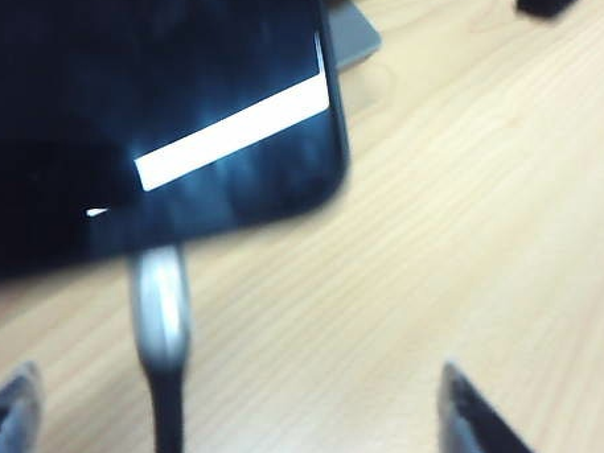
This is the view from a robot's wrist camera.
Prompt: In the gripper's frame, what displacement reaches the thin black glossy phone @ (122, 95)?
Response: left: 0.018 m, up: 0.040 m, forward: 0.024 m

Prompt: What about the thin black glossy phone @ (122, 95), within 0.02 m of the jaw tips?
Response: no

